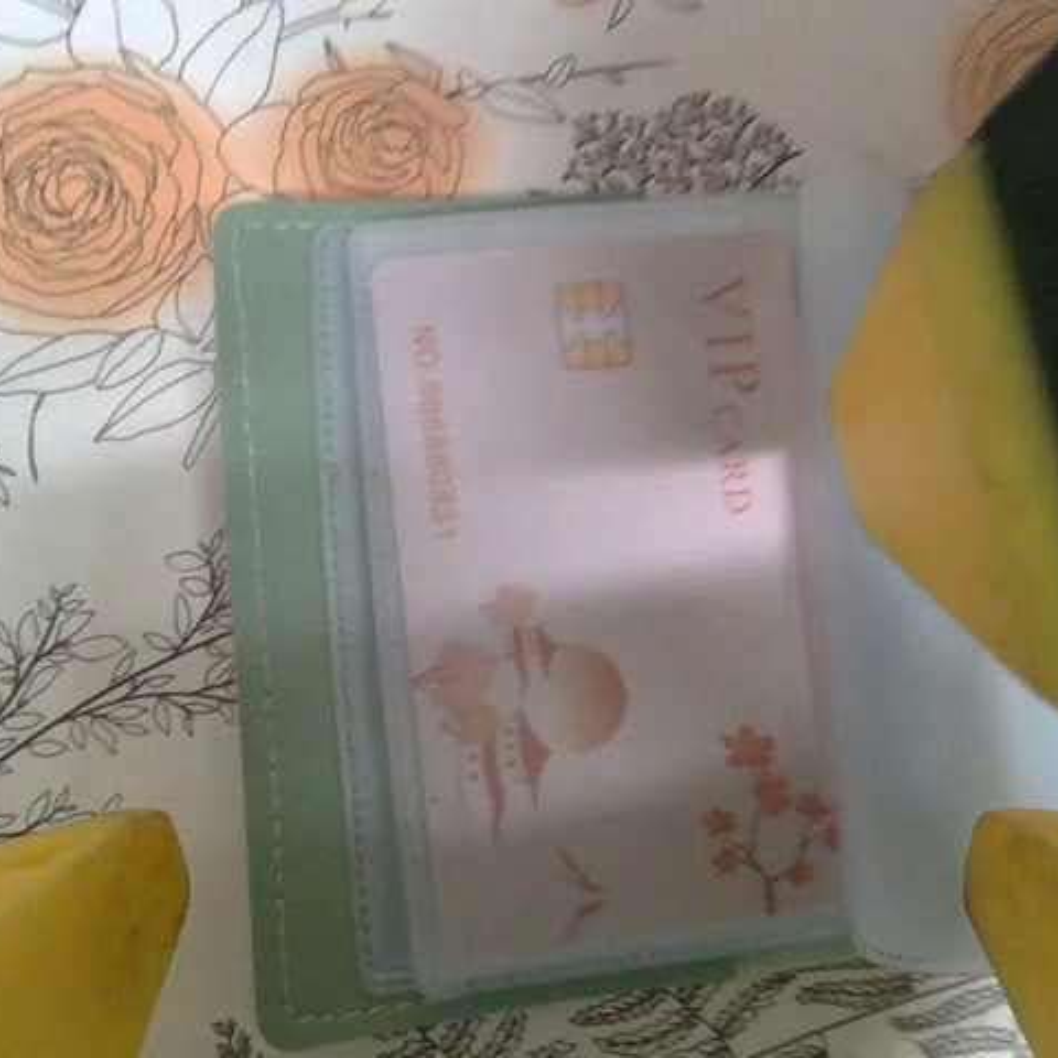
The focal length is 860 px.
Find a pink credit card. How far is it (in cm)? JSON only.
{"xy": [616, 728], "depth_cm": 10.3}
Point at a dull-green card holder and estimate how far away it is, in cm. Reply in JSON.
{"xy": [316, 1001], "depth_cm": 9.9}
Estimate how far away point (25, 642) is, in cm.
11.1
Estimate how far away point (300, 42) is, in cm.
12.5
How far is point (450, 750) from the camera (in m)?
0.102
